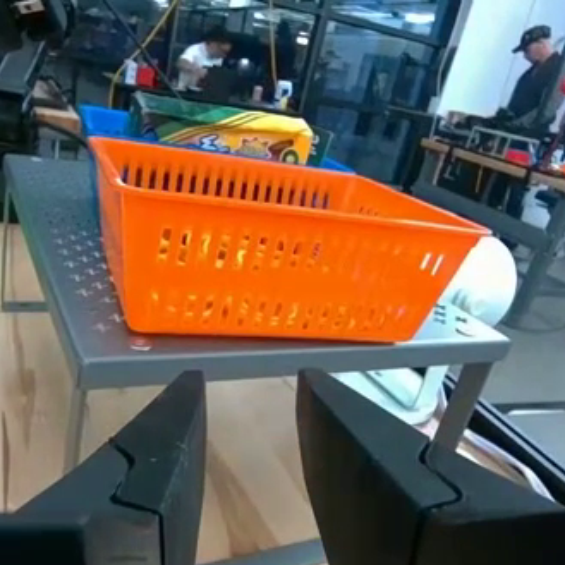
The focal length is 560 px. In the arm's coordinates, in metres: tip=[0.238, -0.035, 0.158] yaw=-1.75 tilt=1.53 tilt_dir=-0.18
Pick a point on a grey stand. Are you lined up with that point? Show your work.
Grey stand: pixel (119, 359)
Where the gripper would land if lowered straight down: below the picture
Error right in the picture ≈ -0.038 m
Error up in the picture ≈ 0.080 m
Picture right, in the arm's axes = (cos(yaw), sin(yaw)) = (cos(-1.75), sin(-1.75)) = (-0.178, -0.984)
Picture up, in the arm's axes = (-sin(yaw), cos(yaw)) = (0.984, -0.178)
Move = error right * picture right + error up * picture up = -0.038 * (-0.178, -0.984) + 0.080 * (0.984, -0.178) = (0.085, 0.023) m
Target = tip + move = (0.238, -0.035) + (0.085, 0.023) = (0.323, -0.012) m
Distance to move = sqrt(0.085^2 + 0.023^2) = 0.088 m
Lined up (within 0.02 m)? 0.088 >= 0.02, so no
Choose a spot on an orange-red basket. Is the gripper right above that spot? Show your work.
Orange-red basket: pixel (265, 249)
Where the gripper would land if lowered straight down: below the picture
Error right in the picture ≈ 0.009 m
Error up in the picture ≈ 0.105 m
Picture right, in the arm's axes = (cos(yaw), sin(yaw)) = (cos(-1.75), sin(-1.75)) = (-0.178, -0.984)
Picture up, in the arm's axes = (-sin(yaw), cos(yaw)) = (0.984, -0.178)
Move = error right * picture right + error up * picture up = 0.009 * (-0.178, -0.984) + 0.105 * (0.984, -0.178) = (0.102, -0.028) m
Target = tip + move = (0.238, -0.035) + (0.102, -0.028) = (0.340, -0.063) m
Distance to move = sqrt(0.102^2 + (-0.028)^2) = 0.106 m
Lined up (within 0.02 m)? 0.106 >= 0.02, so no
